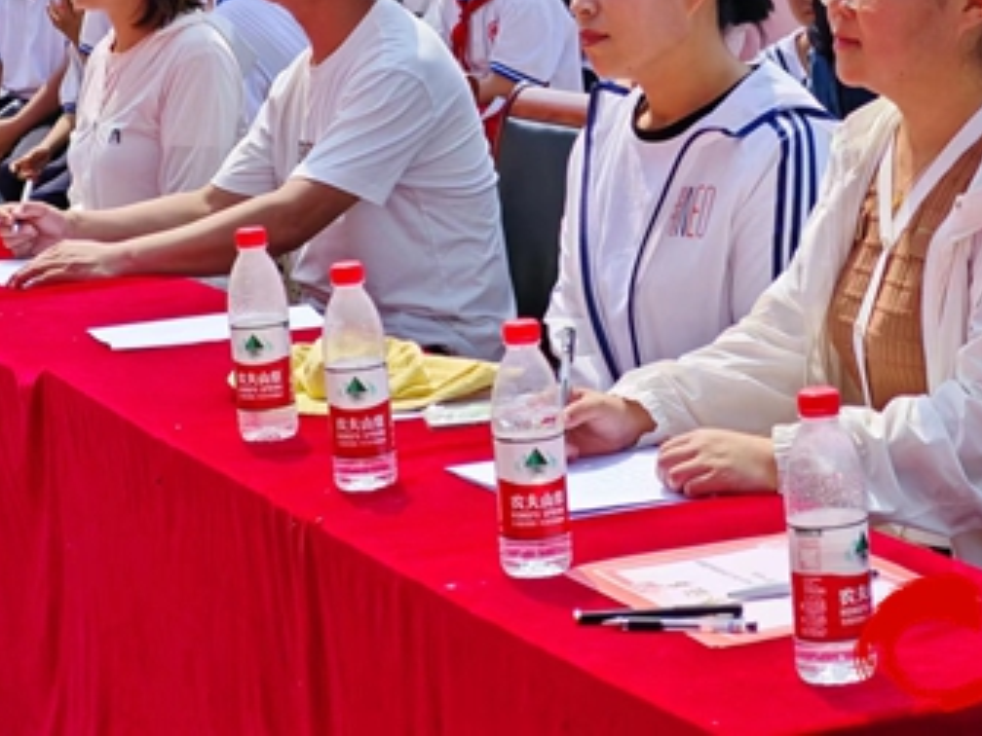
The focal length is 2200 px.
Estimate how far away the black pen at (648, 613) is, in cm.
188.8
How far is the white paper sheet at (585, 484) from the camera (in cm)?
236.9
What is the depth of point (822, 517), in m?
1.726
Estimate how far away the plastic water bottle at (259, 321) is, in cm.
258.4
